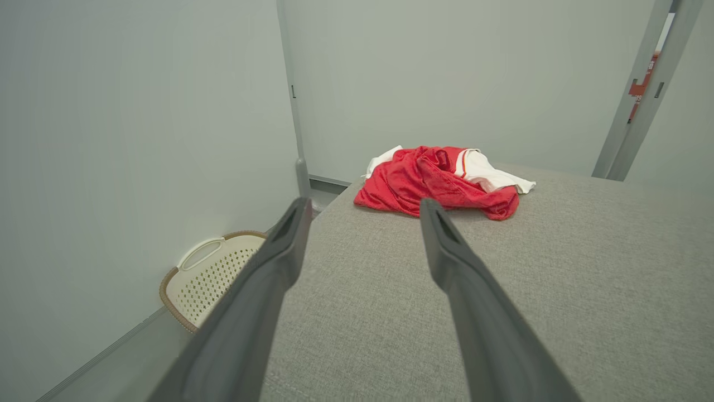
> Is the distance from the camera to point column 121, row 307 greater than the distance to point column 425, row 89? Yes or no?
No
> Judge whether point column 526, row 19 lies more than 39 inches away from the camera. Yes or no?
No
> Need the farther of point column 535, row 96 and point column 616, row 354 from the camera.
Point column 535, row 96
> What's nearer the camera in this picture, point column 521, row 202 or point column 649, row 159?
Point column 521, row 202
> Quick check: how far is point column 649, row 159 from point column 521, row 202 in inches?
22.3 inches
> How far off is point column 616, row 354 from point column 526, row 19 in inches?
27.9 inches
